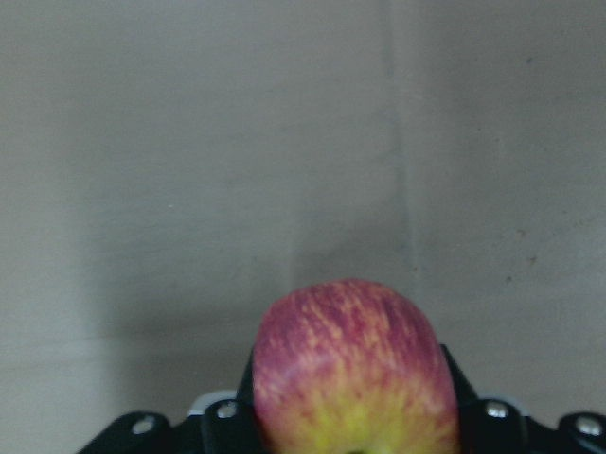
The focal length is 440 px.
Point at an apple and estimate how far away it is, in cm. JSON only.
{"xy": [352, 374], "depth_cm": 10.7}
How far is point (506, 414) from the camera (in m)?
0.109
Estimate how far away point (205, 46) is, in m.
0.198
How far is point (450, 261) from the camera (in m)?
0.204
